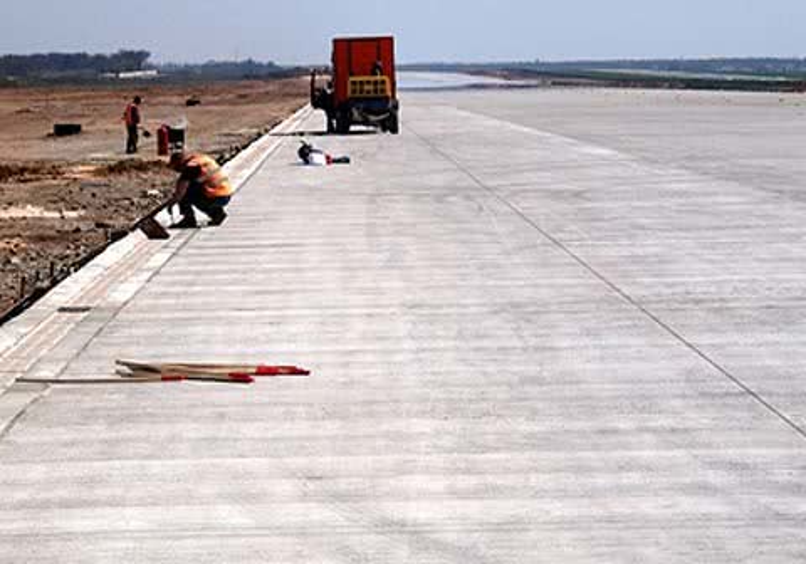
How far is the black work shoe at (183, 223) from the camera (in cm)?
1790.6
